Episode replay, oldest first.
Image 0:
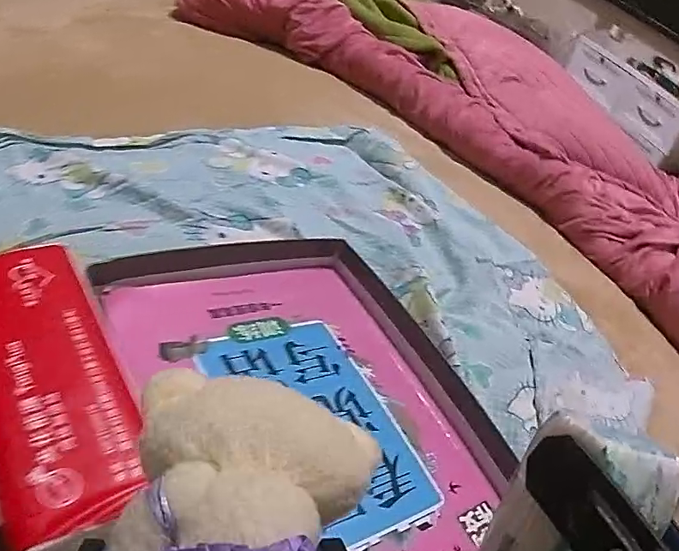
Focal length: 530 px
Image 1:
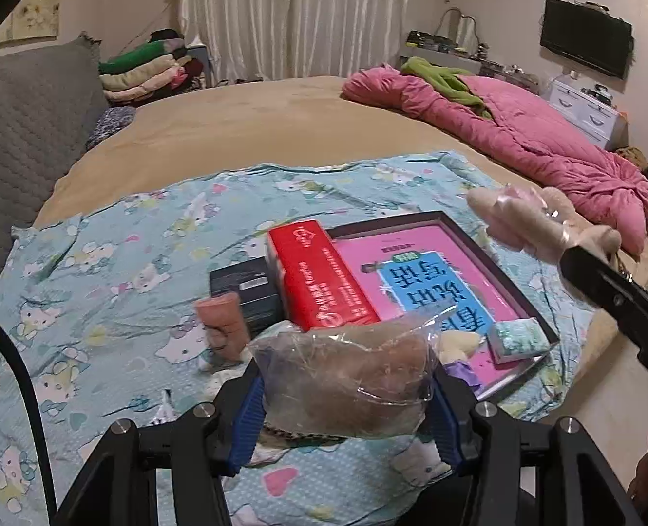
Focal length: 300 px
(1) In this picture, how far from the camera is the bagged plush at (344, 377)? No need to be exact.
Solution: 91 mm.
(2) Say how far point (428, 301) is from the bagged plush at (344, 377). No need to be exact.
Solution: 325 mm.
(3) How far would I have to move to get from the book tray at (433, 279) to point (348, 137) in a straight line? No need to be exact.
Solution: 581 mm.
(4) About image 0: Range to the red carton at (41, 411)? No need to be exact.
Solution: 187 mm.
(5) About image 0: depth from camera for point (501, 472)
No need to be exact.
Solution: 349 mm.
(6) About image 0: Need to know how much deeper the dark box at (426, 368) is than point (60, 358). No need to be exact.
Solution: 194 mm.
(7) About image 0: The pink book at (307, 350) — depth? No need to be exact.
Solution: 386 mm.
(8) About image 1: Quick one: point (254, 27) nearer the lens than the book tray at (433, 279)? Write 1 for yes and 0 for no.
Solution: 0
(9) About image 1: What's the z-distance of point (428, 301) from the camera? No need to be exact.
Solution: 385 mm.
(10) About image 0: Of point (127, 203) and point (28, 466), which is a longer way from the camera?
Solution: Point (127, 203).
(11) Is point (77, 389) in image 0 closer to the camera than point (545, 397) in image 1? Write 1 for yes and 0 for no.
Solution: 1
